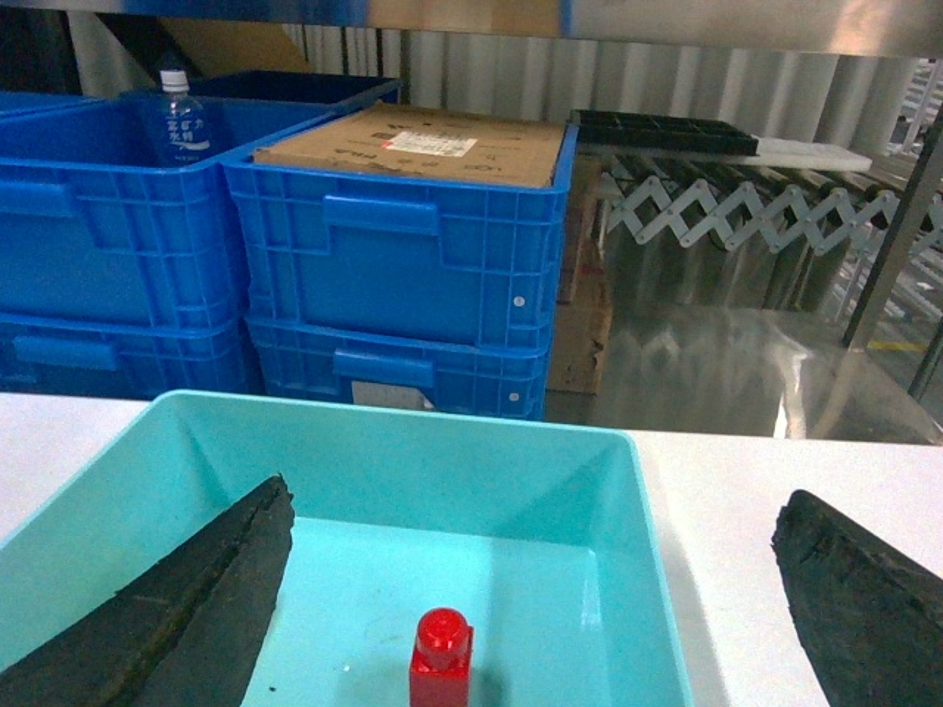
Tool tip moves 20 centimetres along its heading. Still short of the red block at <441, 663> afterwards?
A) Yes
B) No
B
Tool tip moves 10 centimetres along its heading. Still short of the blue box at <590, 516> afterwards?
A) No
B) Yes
B
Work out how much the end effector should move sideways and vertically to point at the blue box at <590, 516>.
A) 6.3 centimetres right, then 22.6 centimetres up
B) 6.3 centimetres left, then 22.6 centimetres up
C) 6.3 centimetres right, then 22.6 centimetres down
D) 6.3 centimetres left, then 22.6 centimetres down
C
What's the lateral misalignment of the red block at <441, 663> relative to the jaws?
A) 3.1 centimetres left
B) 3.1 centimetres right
A
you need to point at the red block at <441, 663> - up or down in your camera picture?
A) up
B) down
B
